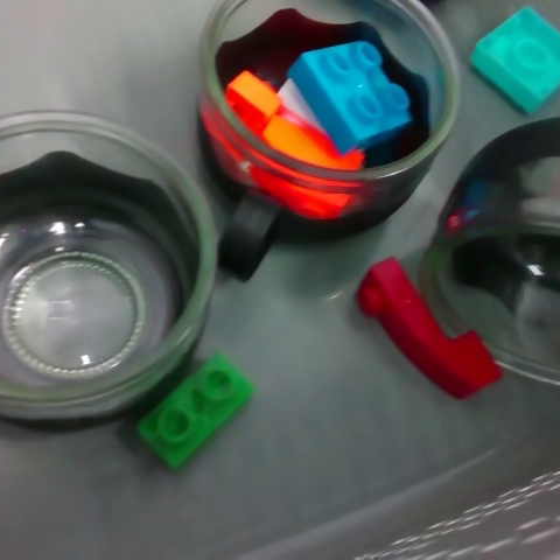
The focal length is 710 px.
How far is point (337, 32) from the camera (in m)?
0.236
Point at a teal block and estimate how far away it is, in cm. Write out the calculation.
Location: (529, 56)
Edge pixels: (494, 30), (559, 87)
Span in pixels = √((559 - 494)² + (87 - 30)²) = 86 px
True span ≈ 3.3 cm
Depth = focal length · true span / span in pixels = 710 · 3.3 / 86 = 27.2 cm
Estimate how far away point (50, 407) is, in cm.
16.0
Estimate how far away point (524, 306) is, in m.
0.225
